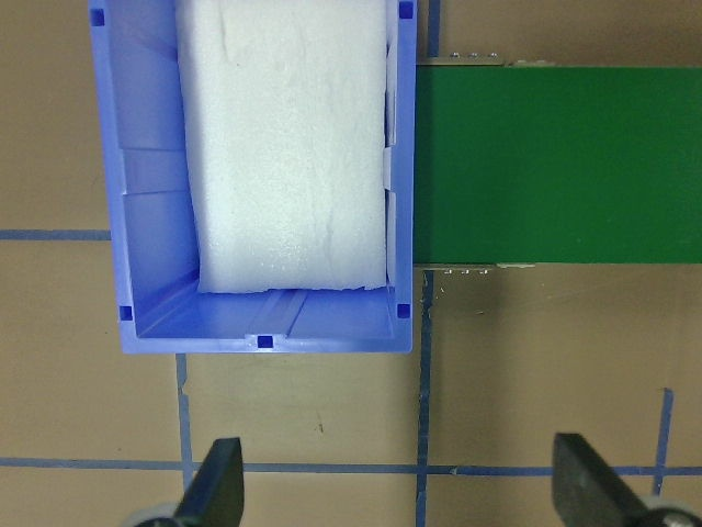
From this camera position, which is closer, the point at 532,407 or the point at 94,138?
the point at 94,138

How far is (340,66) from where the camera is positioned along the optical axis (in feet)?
1.315

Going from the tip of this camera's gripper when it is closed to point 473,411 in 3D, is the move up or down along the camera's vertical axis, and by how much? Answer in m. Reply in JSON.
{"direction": "down", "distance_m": 0.087}

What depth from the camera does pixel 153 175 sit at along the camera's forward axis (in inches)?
14.51

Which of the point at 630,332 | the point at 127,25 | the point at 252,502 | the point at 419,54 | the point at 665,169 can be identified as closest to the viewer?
the point at 127,25

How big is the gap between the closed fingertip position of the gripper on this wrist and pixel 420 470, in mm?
385

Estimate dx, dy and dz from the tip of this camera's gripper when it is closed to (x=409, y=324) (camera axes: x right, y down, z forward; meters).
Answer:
(0.024, -0.017, 0.179)

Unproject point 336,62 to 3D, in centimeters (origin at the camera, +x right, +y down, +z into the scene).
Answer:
(-1.5, -15.8, 40.0)

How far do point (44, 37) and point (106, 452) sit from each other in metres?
0.395

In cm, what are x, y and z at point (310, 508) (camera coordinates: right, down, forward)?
(-4.6, 25.3, 52.1)

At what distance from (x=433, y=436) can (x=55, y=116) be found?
46.2 centimetres

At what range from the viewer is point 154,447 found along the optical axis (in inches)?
20.10

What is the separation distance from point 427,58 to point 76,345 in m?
0.422

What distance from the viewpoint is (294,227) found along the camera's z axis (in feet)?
1.392

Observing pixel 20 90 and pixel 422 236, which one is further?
pixel 20 90

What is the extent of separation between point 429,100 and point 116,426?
1.407ft

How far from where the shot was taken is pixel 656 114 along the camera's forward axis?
1.226 feet

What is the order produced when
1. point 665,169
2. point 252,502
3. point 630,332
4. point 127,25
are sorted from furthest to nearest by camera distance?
point 252,502 → point 630,332 → point 665,169 → point 127,25

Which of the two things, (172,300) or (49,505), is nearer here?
(172,300)

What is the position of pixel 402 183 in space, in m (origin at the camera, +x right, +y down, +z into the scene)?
(0.030, -0.051, 0.330)

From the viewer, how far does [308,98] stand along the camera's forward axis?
0.405 metres

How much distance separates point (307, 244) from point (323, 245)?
0.51 inches

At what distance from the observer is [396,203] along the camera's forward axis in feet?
1.087

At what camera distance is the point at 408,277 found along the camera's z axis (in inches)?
13.24

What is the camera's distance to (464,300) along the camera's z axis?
1.566ft

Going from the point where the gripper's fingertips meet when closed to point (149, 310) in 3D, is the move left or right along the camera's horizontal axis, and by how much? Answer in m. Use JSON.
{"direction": "left", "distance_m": 0.158}

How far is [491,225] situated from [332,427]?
0.257 metres
